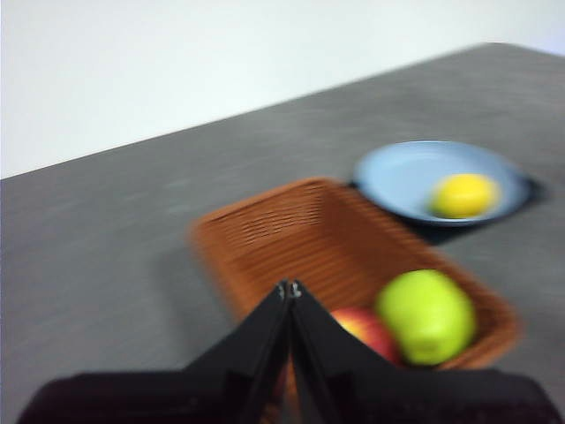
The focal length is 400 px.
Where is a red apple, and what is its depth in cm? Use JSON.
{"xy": [359, 321], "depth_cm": 31.6}
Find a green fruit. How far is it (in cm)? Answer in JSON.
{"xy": [428, 314], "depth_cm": 30.8}
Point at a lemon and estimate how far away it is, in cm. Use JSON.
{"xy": [463, 194], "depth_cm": 47.4}
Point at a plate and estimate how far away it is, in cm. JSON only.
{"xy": [399, 176], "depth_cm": 59.7}
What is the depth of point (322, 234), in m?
0.50
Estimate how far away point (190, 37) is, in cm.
72.9
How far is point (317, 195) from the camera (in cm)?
51.2
